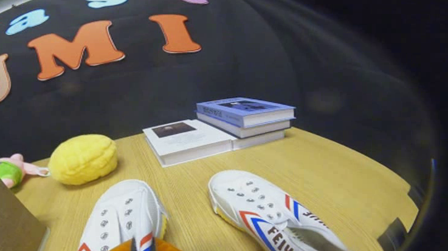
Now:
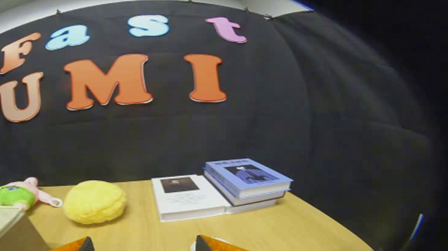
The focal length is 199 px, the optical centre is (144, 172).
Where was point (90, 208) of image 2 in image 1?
[77, 161]
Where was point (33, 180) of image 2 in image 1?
[17, 156]
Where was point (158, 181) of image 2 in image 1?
[149, 130]
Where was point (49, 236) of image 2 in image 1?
[39, 208]
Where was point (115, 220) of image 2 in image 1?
[110, 174]
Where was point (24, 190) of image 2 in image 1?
[6, 164]
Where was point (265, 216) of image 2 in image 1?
[280, 148]
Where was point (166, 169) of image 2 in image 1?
[157, 122]
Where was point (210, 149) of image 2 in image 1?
[198, 96]
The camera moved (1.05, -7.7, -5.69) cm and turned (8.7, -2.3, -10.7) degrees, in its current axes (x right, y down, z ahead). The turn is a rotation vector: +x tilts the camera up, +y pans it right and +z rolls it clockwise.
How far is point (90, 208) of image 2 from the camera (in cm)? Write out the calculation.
In image 1: (77, 161)
Lens distortion: too large to triangulate
Depth by eye ≈ 42.2 cm
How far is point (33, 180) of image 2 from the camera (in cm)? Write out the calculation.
In image 1: (17, 156)
Lens distortion: too large to triangulate
Depth by eye ≈ 67.6 cm
